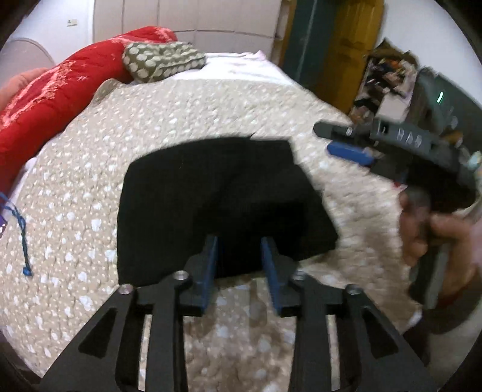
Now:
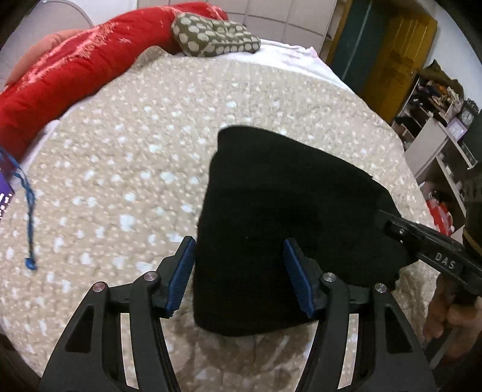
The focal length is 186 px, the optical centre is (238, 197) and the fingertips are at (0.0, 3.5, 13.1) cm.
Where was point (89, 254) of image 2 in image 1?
[71, 252]
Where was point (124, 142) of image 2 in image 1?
[90, 167]
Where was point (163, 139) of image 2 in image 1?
[119, 159]
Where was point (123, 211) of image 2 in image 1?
[93, 217]
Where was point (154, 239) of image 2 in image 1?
[116, 232]
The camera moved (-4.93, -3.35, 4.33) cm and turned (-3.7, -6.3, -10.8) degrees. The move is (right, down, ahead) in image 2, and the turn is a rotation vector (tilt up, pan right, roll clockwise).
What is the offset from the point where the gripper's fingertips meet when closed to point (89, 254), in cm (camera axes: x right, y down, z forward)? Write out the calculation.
Same point in image 1: (71, 252)
Lens distortion: too large to triangulate
Depth by eye ≈ 12.5 cm
Right of the camera ≈ -13.8 cm
Down from the camera ≈ 5.3 cm
Offset = (right, down, depth) - fingertips = (-13.8, 5.3, 12.5) - (0.0, 3.5, 13.1) = (-13.8, 1.8, -0.6) cm
Between the fingers? no
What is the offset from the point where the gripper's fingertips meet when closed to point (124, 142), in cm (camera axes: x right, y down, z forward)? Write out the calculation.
Same point in image 1: (90, 167)
Lens distortion: too large to triangulate
Depth by eye ≈ 20.7 cm
Right of the camera ≈ -15.2 cm
Down from the camera ≈ -7.4 cm
Offset = (right, down, depth) - fingertips = (-15.2, -7.4, 20.7) - (0.0, 3.5, 13.1) = (-15.2, -10.9, 7.6) cm
Between the fingers? no
